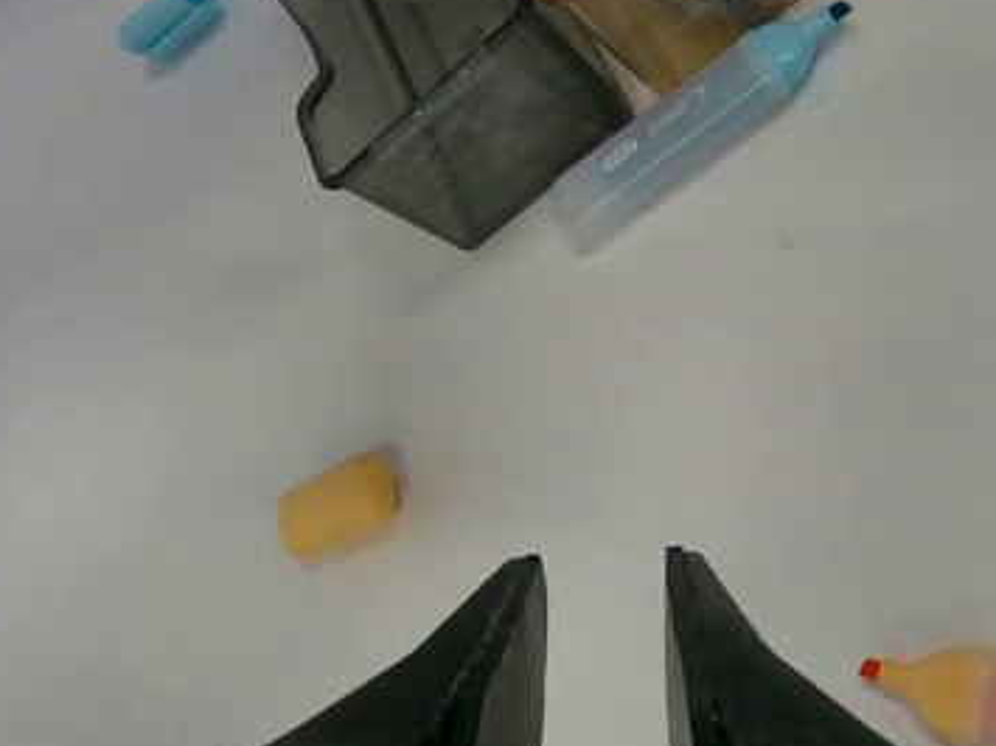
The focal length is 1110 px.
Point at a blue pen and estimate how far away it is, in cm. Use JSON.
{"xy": [753, 79], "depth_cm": 31.2}
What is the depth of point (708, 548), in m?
0.297
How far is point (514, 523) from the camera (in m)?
0.331
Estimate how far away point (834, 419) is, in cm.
28.8
